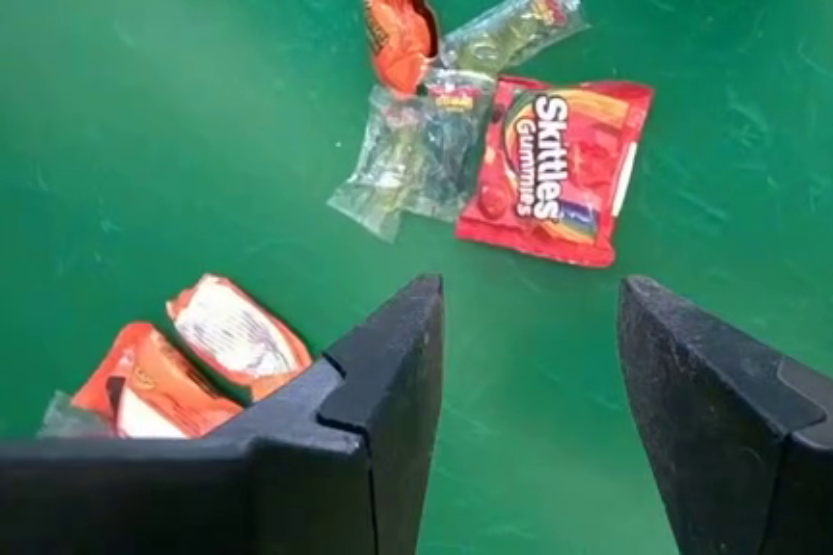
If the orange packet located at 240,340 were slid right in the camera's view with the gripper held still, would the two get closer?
yes
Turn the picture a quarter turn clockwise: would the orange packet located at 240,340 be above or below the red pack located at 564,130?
above
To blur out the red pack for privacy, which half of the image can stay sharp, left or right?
left
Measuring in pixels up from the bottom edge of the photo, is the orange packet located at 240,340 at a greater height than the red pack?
no
